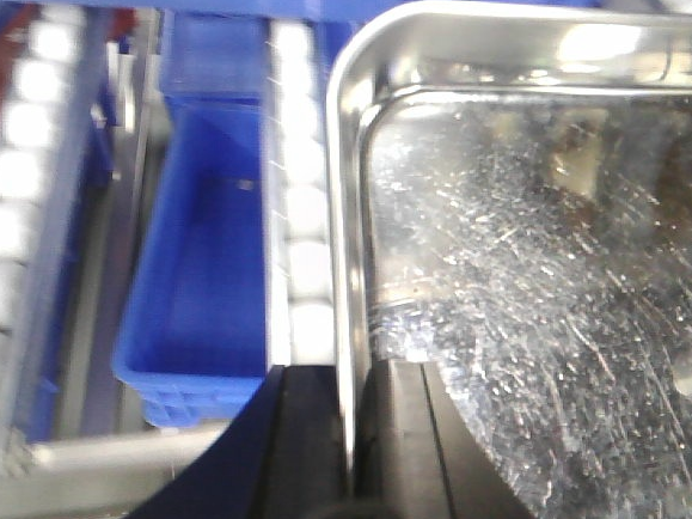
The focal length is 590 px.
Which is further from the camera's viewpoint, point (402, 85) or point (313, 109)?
point (313, 109)

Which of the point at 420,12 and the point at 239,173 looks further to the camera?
the point at 239,173

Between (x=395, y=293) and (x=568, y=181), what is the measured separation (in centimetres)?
7.4

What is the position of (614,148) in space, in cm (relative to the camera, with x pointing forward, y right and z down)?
(20.4, 9.3, -3.8)

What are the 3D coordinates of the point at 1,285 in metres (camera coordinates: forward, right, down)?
(0.274, -0.159, 0.012)

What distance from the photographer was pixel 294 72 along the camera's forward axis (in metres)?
0.374

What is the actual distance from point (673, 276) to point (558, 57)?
0.272 feet

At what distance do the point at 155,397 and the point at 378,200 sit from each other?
1.672 ft

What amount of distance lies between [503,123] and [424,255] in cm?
6.0

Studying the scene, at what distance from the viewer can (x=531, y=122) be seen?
0.202 metres

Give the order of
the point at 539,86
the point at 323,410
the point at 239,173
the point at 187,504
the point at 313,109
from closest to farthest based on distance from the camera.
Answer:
1. the point at 187,504
2. the point at 323,410
3. the point at 539,86
4. the point at 313,109
5. the point at 239,173

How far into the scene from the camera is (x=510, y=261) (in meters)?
0.179

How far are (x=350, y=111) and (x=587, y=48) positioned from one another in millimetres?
86

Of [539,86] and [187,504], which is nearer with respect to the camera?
[187,504]

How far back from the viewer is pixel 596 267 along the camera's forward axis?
7.18 inches

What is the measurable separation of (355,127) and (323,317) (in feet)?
0.387

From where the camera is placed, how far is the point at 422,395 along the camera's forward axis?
10.0 cm

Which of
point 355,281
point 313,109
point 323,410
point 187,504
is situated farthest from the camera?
point 313,109

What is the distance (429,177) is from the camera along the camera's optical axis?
0.605 feet

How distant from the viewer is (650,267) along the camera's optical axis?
191 millimetres

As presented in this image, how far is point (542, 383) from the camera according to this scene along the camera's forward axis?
174 mm

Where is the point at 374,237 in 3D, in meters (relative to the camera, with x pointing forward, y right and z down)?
(0.175, 0.008, -0.007)

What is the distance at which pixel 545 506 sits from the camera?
0.537 ft
